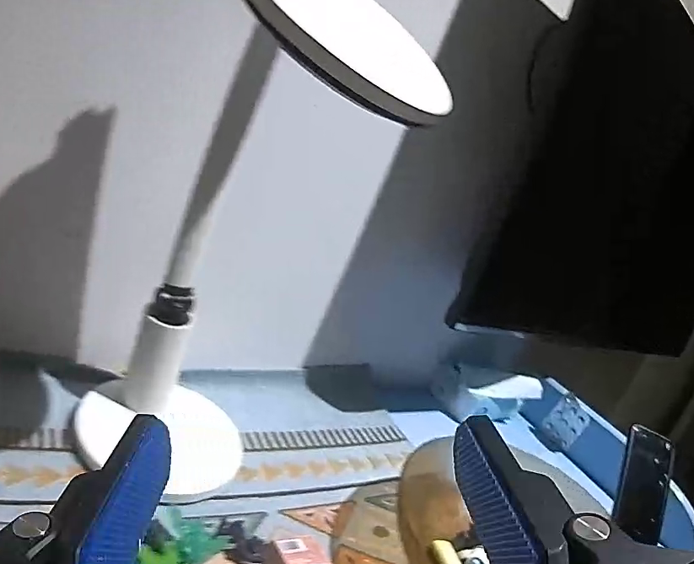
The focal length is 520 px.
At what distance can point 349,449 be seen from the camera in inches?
22.11

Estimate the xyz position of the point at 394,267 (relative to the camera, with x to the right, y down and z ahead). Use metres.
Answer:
(0.058, -0.018, 0.634)

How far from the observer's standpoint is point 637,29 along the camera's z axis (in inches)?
20.83

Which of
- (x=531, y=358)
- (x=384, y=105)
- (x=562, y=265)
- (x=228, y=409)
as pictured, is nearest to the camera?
(x=384, y=105)

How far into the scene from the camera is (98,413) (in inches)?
16.48

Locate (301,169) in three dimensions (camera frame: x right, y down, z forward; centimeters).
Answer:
(-4.5, -11.2, 51.0)

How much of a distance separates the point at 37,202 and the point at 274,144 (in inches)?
8.96

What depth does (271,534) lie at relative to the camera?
39.9cm

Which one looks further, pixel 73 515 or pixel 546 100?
pixel 546 100

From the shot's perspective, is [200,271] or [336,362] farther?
[336,362]

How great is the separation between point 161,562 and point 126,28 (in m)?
0.409

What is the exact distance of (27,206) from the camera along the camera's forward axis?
1.263ft

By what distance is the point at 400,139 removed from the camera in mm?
553

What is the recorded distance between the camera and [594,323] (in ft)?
2.512

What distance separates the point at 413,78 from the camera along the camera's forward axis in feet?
0.954

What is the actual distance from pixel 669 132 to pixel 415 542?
0.686 metres

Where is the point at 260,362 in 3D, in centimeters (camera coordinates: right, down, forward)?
(-10.0, 9.4, 59.7)

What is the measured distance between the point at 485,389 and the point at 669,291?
503mm

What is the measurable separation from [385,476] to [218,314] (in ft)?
0.834

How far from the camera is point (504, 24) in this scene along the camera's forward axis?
0.551 meters

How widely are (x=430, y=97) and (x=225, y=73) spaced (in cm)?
22.0

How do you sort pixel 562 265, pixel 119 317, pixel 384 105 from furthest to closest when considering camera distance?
pixel 562 265 > pixel 119 317 > pixel 384 105

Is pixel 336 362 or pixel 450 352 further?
pixel 450 352
